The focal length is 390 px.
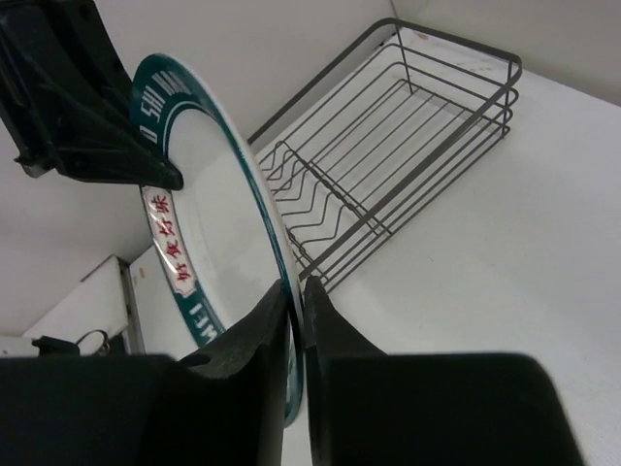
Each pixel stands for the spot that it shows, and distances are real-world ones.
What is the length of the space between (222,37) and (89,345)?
57.1 centimetres

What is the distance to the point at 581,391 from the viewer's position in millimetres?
320

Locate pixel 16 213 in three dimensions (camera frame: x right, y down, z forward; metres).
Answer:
(-0.498, -0.038, 0.637)

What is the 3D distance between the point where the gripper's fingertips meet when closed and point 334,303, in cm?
33.7

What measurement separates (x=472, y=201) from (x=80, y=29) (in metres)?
0.41

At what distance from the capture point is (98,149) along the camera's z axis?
0.787 feet

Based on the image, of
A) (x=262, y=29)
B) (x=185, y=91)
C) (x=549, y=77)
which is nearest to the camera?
(x=185, y=91)

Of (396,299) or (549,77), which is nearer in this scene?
(396,299)

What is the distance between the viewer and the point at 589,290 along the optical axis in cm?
35.2

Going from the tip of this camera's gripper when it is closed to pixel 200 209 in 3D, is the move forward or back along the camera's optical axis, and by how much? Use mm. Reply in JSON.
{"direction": "forward", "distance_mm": 98}

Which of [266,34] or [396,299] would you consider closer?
[396,299]

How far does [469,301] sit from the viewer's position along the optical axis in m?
0.40

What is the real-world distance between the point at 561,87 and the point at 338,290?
37.3 cm

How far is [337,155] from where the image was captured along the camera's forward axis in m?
0.60

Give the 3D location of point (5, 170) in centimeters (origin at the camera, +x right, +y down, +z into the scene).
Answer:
(-47.9, -10.2, 59.1)

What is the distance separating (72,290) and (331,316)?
85.1 centimetres

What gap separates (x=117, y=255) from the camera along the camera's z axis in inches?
30.64

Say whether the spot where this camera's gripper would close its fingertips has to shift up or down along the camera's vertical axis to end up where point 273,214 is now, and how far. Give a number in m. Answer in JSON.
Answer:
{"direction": "up", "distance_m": 0.026}

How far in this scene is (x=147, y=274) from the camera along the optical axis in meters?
0.70

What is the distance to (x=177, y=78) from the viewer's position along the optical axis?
0.584ft

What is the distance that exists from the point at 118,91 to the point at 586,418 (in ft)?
1.40

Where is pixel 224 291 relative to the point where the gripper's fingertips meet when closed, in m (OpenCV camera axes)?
(-0.052, 0.017, 0.099)

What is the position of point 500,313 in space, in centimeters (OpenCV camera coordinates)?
(18.8, 7.7, 38.0)

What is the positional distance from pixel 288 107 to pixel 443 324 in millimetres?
356

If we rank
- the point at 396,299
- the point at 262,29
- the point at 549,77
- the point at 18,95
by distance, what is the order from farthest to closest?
the point at 262,29
the point at 549,77
the point at 396,299
the point at 18,95

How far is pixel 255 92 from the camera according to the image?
693 mm

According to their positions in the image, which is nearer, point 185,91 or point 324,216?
point 185,91
